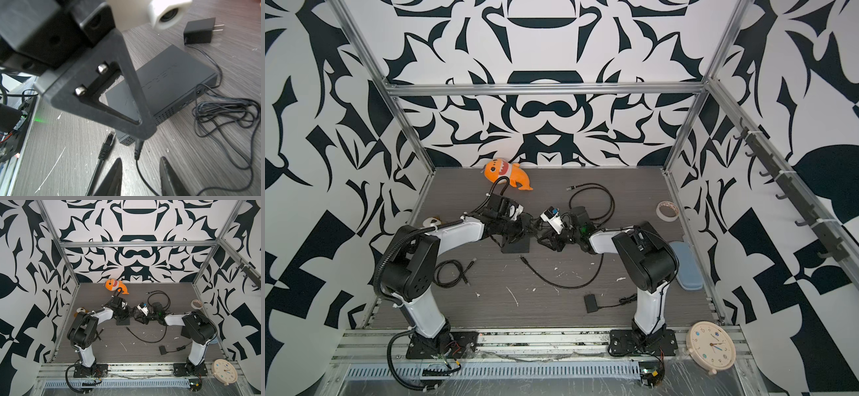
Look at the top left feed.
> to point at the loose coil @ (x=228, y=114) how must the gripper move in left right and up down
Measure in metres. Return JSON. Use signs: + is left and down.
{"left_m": -0.112, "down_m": -0.008}
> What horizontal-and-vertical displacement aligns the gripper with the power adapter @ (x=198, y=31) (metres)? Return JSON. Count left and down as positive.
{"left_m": -0.107, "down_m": -0.100}
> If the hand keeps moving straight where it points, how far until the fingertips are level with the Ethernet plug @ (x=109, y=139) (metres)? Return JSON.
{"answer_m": 0.071}
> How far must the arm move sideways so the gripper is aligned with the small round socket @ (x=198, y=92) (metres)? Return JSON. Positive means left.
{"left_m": -0.082}
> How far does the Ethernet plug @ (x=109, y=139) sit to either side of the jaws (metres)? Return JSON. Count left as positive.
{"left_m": 0.050}
